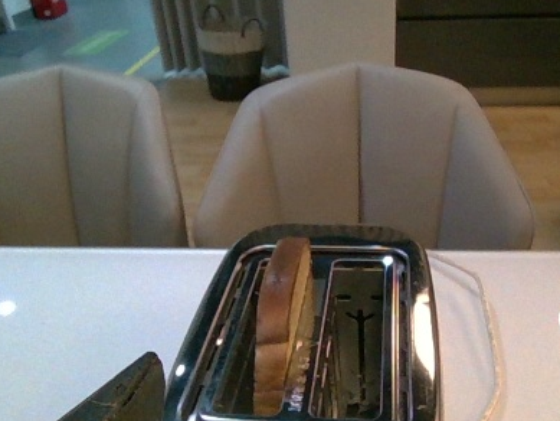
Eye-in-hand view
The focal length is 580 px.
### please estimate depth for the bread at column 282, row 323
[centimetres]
In camera coordinates, the bread at column 282, row 323 has a depth of 31.9 cm.

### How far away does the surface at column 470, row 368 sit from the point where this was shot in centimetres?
The distance from the camera to the surface at column 470, row 368 is 54.8 cm.

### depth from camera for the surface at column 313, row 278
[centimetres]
Relative to the camera, the surface at column 313, row 278 sits at a depth of 40.3 cm.

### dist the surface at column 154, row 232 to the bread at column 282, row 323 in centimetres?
Going straight from the surface at column 154, row 232 to the bread at column 282, row 323 covers 64.4 cm.

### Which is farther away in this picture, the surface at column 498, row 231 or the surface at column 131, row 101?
Out of the surface at column 498, row 231 and the surface at column 131, row 101, the one further from the camera is the surface at column 131, row 101.

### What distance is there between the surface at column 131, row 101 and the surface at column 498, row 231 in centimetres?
Going straight from the surface at column 131, row 101 to the surface at column 498, row 231 covers 60.9 cm.

